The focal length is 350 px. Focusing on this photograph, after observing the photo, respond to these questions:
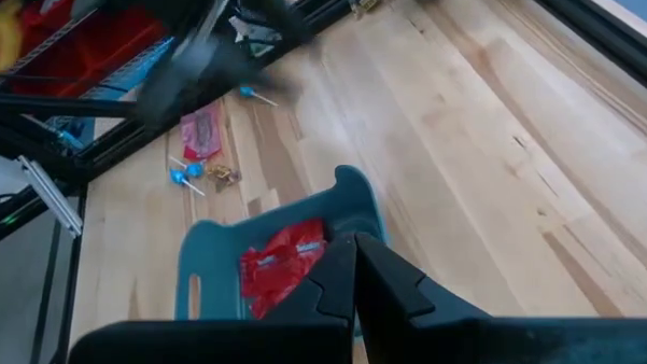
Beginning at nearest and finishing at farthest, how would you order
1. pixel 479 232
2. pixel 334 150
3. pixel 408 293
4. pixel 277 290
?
pixel 408 293 < pixel 479 232 < pixel 277 290 < pixel 334 150

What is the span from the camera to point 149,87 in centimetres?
20.3

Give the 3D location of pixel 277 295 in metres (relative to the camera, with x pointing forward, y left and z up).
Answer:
(0.350, 0.046, -0.114)

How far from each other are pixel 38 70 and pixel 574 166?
8.427 feet

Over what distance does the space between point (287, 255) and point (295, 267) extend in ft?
0.05

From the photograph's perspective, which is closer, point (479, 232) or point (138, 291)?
point (479, 232)

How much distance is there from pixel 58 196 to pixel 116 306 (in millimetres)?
238

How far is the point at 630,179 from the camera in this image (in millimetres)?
278

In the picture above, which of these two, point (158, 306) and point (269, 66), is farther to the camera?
point (269, 66)

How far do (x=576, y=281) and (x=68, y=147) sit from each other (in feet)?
2.44

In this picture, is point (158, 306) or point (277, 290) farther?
point (158, 306)

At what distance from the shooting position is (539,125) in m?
0.33

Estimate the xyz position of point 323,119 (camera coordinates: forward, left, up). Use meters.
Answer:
(0.451, 0.000, 0.080)

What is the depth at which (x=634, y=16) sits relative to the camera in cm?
32.2

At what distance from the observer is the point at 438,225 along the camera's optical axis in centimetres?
32.8

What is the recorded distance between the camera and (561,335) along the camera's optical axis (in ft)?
0.11

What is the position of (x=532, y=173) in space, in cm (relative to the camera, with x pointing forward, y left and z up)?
(31.2, -18.7, 0.7)

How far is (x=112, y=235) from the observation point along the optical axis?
21.15 inches

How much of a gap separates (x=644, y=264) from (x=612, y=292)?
0.03m

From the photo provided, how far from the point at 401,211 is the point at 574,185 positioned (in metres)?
0.15

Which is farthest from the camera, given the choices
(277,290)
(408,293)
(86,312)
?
(86,312)

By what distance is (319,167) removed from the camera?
420mm

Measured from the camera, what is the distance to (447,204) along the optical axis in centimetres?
33.4
